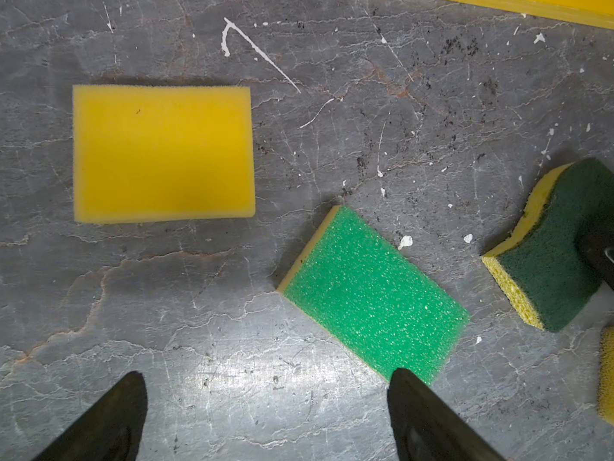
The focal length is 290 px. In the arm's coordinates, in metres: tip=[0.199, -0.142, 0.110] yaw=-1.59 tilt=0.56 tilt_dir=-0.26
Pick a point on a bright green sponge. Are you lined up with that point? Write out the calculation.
Bright green sponge: at (371, 294)
Where the gripper would land: (242, 320)
Offset right in the picture ≈ 0.082 m
Offset up in the picture ≈ 0.017 m
Picture right, in the arm's axes = (cos(yaw), sin(yaw)) = (cos(-1.59), sin(-1.59)) = (-0.019, -1.000)
Picture up, in the arm's axes = (-sin(yaw), cos(yaw)) = (1.000, -0.019)
Move = offset right × picture right + offset up × picture up = 0.082 × (-0.019, -1.000) + 0.017 × (1.000, -0.019) = (0.015, -0.082) m
New position = tip + move = (0.199, -0.142) + (0.015, -0.082) = (0.214, -0.224) m
Distance to move = √(0.015² + (-0.082)²) = 0.083 m
Lined up (within 0.02 m)? 0.083 ≥ 0.02, so no
